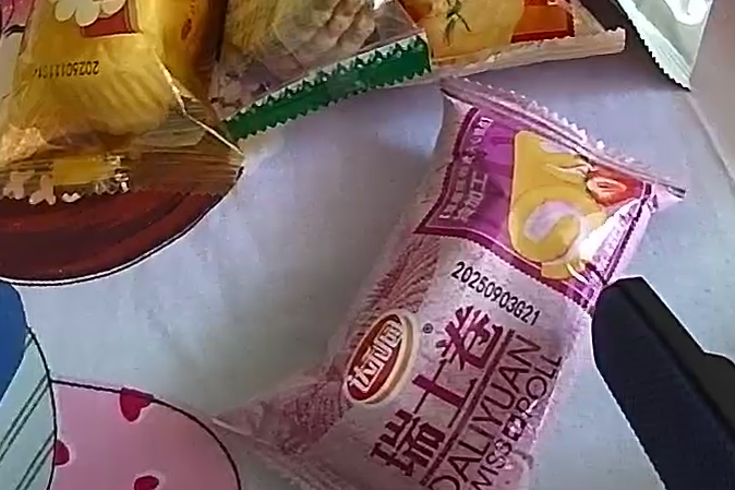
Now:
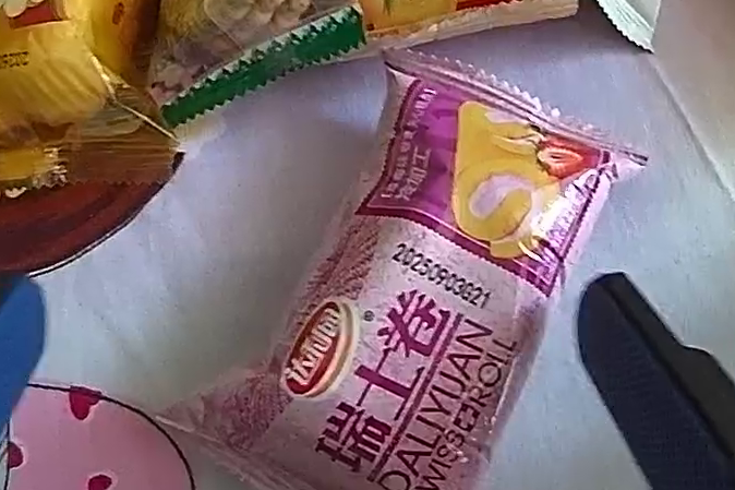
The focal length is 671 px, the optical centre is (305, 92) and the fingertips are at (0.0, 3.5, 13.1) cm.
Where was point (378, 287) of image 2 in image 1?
[437, 302]
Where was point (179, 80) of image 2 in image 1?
[239, 96]
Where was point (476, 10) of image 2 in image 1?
[530, 43]
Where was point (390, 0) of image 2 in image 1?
[451, 31]
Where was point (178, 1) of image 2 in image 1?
[244, 20]
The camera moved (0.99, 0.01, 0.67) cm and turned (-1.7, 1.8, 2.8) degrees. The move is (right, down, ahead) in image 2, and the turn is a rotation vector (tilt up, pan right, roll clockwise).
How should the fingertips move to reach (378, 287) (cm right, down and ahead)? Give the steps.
Same point in image 1: (437, 302)
Lens distortion: too large to triangulate
Depth ≈ 11.2 cm
Right of the camera = (x - centre x) · depth / focal length = (378 - 305) · 11.2 / 671 = 1.2 cm
Down from the camera = (y - centre y) · depth / focal length = (287 - 92) · 11.2 / 671 = 3.3 cm
Offset = (right, down, depth) - fingertips = (1.2, 3.3, 11.2) - (0.0, 3.5, 13.1) = (1.2, -0.2, -1.9) cm
Between the fingers? yes
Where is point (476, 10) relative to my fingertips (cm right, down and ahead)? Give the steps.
Same point in image 1: (530, 43)
Lens distortion: too large to triangulate
Depth ≈ 15.5 cm
Right of the camera = (x - centre x) · depth / focal length = (476 - 305) · 15.5 / 671 = 4.0 cm
Down from the camera = (y - centre y) · depth / focal length = (10 - 92) · 15.5 / 671 = -1.9 cm
Offset = (right, down, depth) - fingertips = (4.0, -1.9, 15.5) - (0.0, 3.5, 13.1) = (4.0, -5.4, 2.4) cm
Between the fingers? no
